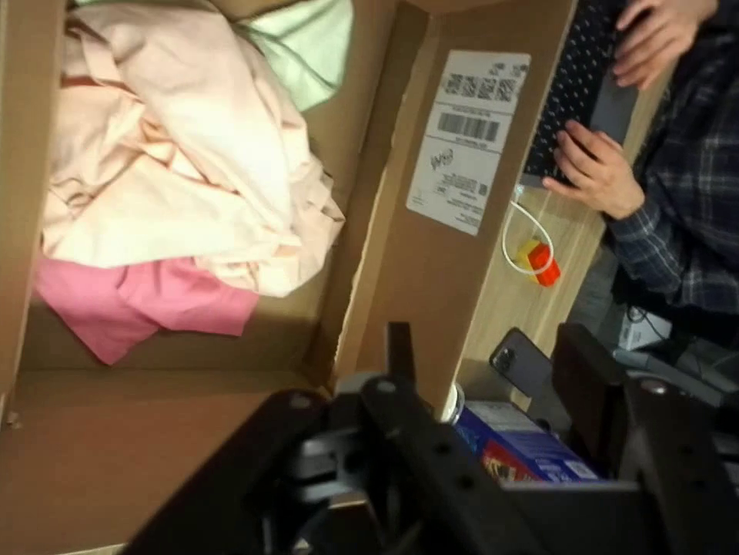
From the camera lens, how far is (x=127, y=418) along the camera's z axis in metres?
0.544

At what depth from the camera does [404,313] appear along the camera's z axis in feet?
1.864

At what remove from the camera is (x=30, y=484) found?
17.19 inches

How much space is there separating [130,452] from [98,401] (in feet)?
0.265

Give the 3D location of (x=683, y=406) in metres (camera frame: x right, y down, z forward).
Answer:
(0.066, 0.027, 0.118)

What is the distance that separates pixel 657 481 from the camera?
0.088 m

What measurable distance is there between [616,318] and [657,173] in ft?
4.410

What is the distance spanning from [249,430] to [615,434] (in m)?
0.084

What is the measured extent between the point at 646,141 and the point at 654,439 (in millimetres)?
957

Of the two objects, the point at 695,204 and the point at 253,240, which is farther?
the point at 695,204

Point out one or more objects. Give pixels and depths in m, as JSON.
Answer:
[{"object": "pale green cloth", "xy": [309, 50], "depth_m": 0.577}, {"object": "phone", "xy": [522, 363], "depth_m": 0.917}, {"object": "pink cloth", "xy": [151, 300], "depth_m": 0.585}, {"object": "crumpled peach cloth", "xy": [197, 153], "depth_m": 0.504}]

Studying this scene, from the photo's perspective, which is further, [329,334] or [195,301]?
[329,334]

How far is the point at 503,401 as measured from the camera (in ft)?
3.028

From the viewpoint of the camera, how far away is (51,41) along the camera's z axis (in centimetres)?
38.8

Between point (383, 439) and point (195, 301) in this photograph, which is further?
point (195, 301)

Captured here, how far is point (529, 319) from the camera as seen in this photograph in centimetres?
92.7

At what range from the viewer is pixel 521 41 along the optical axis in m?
0.458

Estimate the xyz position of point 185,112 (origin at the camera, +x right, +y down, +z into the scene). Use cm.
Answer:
(-15.7, -14.2, 48.9)
